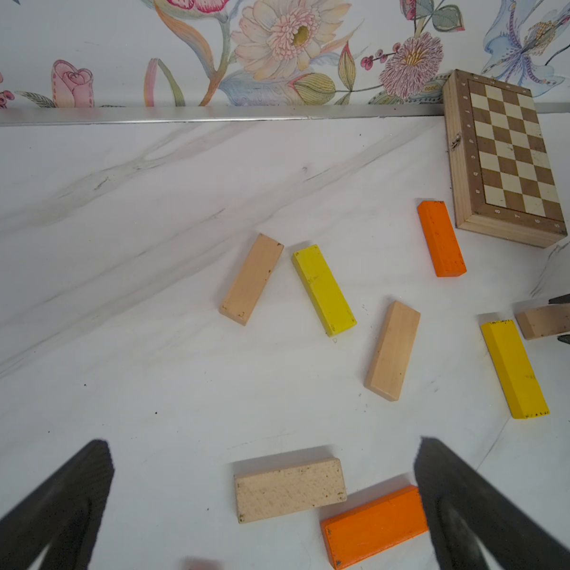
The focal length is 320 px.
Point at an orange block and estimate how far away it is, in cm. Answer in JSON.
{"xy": [432, 210], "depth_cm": 38.0}
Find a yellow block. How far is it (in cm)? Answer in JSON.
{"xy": [527, 404], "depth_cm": 30.6}
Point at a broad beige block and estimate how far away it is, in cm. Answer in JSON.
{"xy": [271, 493], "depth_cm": 25.1}
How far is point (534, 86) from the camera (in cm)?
52.6
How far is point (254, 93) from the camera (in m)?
0.437
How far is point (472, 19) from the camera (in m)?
0.416
